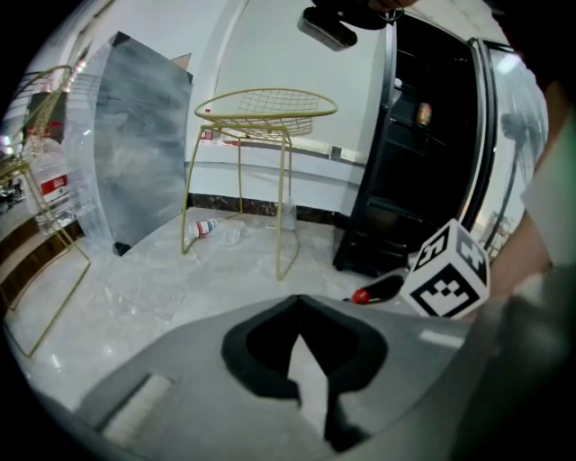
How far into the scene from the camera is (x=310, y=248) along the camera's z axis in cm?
58.7

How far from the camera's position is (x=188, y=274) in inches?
13.50

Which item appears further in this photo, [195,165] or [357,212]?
[195,165]

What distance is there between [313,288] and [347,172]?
0.626m

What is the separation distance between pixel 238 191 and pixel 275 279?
1.827 feet

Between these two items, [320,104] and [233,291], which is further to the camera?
[320,104]

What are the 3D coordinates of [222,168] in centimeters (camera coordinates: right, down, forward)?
(-38.7, -33.5, 67.2)

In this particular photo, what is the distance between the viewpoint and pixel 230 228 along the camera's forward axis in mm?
499

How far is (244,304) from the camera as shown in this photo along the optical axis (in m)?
0.306

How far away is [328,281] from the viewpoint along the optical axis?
1.415ft

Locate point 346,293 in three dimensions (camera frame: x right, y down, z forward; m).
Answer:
(0.174, 0.208, 0.393)

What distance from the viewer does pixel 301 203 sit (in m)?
0.775

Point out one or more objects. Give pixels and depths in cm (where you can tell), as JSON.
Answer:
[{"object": "grey panel", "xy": [145, 145]}, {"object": "small plastic bottle", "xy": [206, 227], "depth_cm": 49.9}, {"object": "black fridge", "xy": [423, 145]}]

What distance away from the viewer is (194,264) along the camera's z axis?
0.383 metres

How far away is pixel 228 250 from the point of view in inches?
18.82

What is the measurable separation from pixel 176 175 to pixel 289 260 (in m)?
0.735

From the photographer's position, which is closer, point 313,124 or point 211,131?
point 211,131

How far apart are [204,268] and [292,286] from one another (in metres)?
0.282
